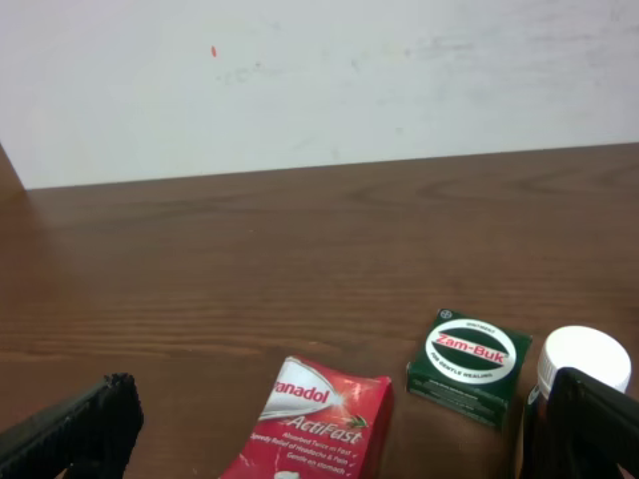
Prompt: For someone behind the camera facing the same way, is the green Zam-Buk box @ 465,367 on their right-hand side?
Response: yes

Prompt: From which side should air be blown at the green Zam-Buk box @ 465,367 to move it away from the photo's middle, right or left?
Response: left

